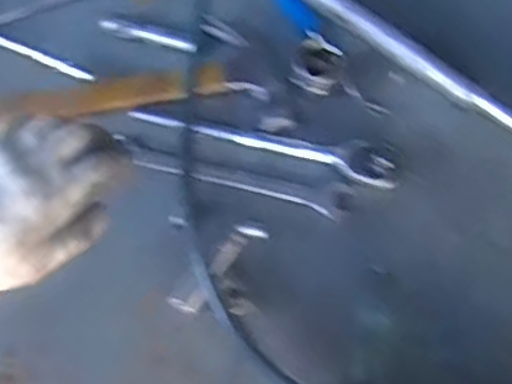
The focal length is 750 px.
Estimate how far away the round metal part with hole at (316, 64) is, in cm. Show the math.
Edge pixels: (332, 44), (302, 89)
Real span parallel to the image plane ≈ 5.0 cm
Span in the image = √((332 − 302)² + (89 − 44)²) = 54 px
Distance = focal length × real span ÷ span in the image = 750 × 5.0 ÷ 54 = 69.4 cm
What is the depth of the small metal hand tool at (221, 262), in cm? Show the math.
Edge pixels: (255, 223), (176, 309)
Real span parallel to the image plane ≈ 9.8 cm
Span in the image = √((255 − 176)² + (309 − 223)²) = 117 px
Distance = focal length × real span ÷ span in the image = 750 × 9.8 ÷ 117 = 62.8 cm
